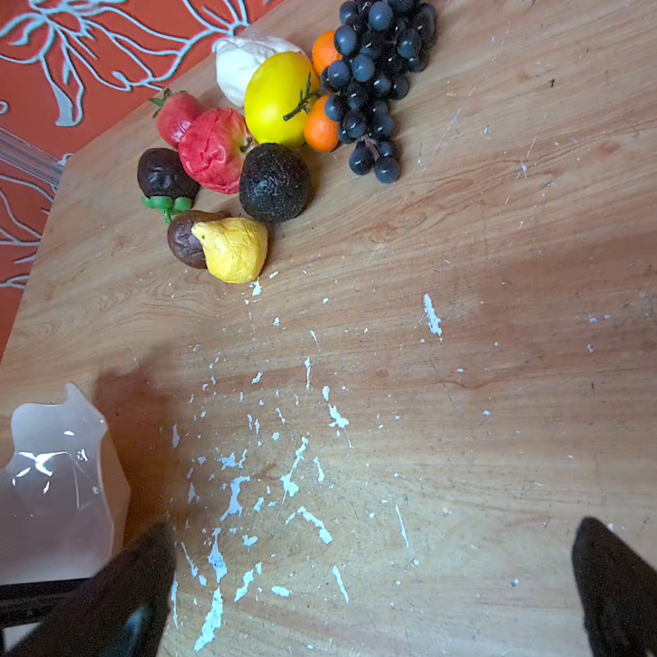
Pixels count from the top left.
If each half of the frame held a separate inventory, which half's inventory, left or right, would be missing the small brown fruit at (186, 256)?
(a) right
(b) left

(a) right

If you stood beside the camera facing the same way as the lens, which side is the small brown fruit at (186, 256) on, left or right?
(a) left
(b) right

(a) left

